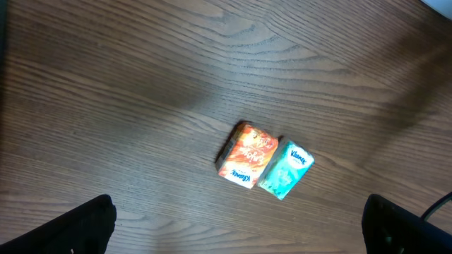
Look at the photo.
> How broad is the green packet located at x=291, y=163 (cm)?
4.7 cm, roughly.
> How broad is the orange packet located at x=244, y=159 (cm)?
5.7 cm, roughly.
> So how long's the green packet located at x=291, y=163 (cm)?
About 7.3 cm, I think.
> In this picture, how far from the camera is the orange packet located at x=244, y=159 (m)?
Maybe 0.287 m.
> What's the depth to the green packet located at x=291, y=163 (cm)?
It's roughly 29.9 cm from the lens.
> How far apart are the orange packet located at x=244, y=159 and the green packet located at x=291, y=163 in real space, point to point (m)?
I get 0.064 m.
